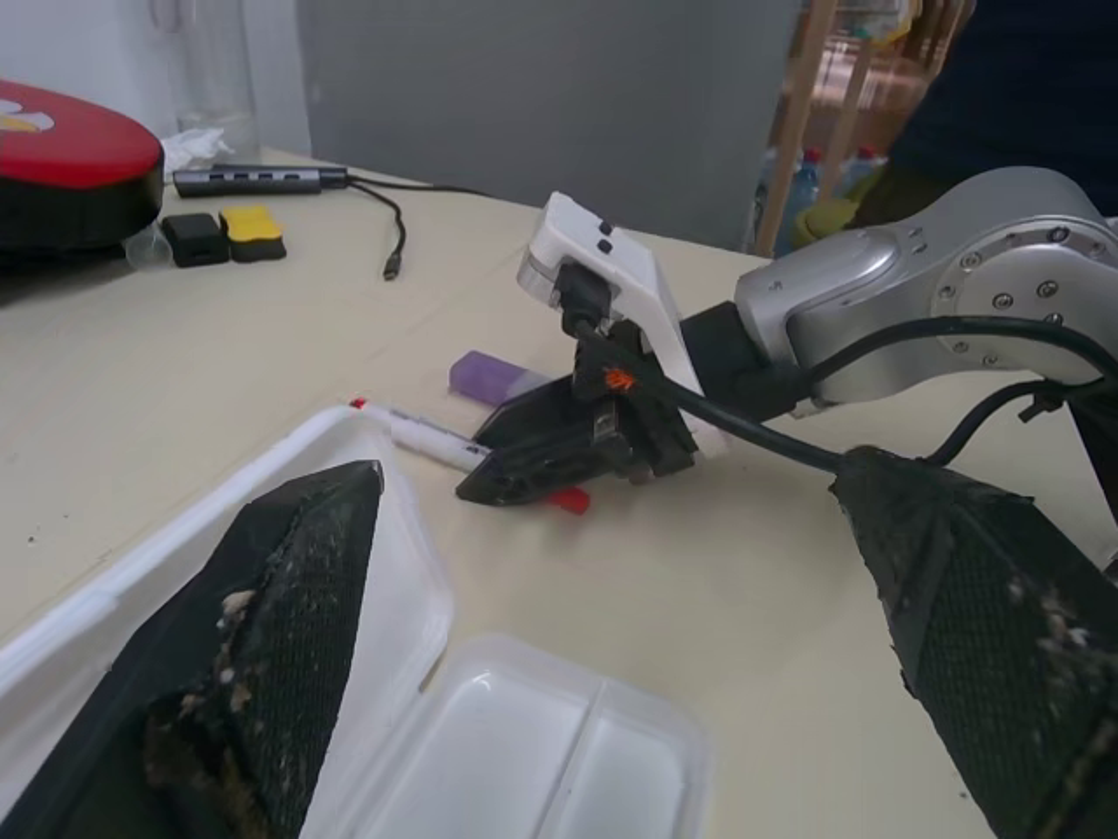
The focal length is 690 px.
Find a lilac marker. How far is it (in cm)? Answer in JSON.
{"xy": [483, 376], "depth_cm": 36.5}
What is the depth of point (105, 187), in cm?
41.8
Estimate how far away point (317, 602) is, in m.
0.08
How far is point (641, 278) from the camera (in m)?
0.24
